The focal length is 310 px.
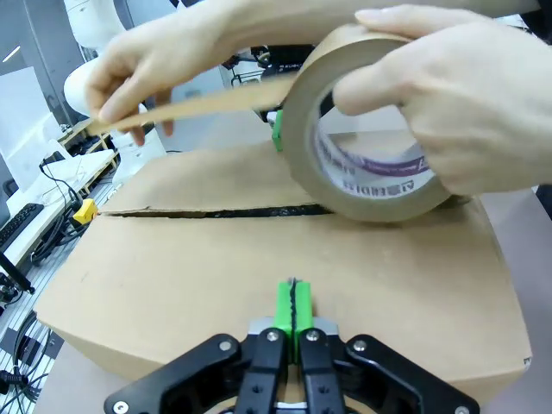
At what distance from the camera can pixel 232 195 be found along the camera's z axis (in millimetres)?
254

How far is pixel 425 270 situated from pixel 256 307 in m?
0.10

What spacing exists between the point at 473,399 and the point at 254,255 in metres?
0.16

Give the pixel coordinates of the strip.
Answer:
(208,105)

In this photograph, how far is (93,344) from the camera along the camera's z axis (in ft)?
0.56

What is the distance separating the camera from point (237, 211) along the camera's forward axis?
0.780 feet

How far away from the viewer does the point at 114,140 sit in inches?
26.03

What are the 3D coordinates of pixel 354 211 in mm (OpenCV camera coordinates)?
(49, -2, 189)

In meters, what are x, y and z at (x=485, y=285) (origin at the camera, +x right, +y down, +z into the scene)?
(0.118, 0.040, 0.143)

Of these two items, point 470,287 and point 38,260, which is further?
point 38,260

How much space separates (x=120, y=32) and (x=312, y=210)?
653mm

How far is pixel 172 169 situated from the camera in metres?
0.32

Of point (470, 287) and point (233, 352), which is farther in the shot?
point (470, 287)

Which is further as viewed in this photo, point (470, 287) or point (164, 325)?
point (164, 325)

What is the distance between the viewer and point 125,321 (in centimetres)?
17.6

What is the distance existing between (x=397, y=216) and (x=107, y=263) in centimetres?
22.1

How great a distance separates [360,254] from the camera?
183 millimetres

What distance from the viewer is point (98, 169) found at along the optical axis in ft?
3.03
